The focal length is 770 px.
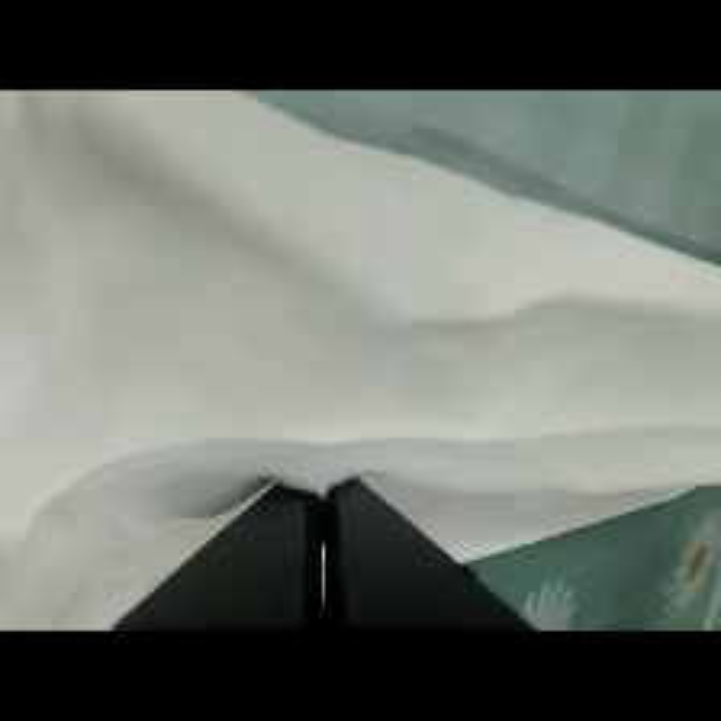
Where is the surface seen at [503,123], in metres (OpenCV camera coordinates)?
(0.071, -0.106, 0.328)

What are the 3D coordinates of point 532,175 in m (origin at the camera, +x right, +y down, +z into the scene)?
(0.090, -0.090, 0.352)

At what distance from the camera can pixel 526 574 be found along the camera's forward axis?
48.6 centimetres

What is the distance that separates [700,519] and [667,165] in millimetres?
366

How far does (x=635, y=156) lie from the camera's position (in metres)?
0.410

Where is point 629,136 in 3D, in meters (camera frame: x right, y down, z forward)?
(0.152, -0.122, 0.399)

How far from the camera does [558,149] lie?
0.360m

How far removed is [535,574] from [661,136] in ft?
0.894

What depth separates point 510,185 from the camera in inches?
13.49

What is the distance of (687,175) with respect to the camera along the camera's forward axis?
0.456 meters

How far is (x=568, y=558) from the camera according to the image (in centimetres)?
51.7

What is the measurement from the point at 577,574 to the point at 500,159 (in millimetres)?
321

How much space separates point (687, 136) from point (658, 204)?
4.2 centimetres

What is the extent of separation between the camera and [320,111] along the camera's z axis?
0.262 meters

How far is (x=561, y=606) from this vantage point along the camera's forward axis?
53.3cm

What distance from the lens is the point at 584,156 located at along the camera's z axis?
377 mm

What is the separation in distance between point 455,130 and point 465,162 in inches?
0.58
